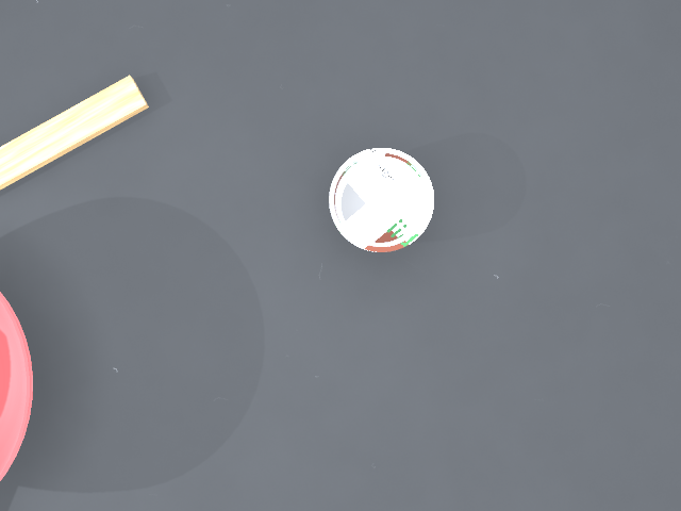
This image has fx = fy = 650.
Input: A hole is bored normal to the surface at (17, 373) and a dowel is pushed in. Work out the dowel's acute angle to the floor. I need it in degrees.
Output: 48 degrees.
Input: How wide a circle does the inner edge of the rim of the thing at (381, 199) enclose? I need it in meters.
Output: 0.048 metres.
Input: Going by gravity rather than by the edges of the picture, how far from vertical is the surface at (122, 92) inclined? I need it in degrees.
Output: 90 degrees.
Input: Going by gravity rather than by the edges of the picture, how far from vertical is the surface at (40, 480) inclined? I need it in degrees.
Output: 90 degrees.
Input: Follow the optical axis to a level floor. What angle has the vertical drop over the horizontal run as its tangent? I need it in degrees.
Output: 86 degrees.
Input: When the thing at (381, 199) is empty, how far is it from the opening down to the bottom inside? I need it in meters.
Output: 0.014 metres.
